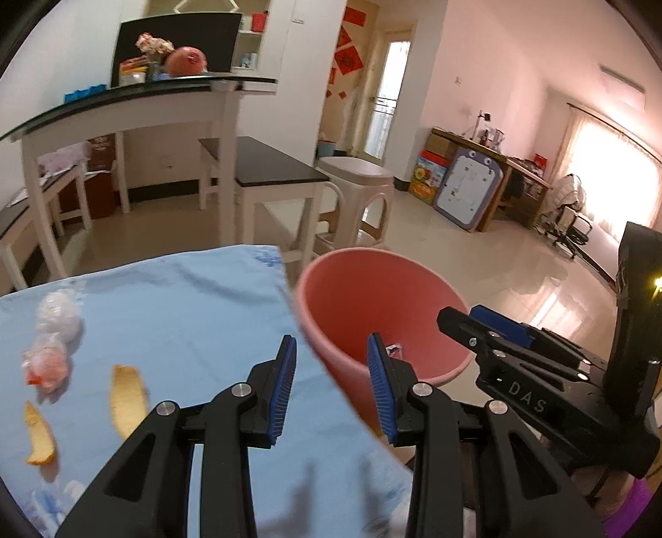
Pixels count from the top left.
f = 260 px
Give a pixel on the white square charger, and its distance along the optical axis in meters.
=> I don't see a white square charger.
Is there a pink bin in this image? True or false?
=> true
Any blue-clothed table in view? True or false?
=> true
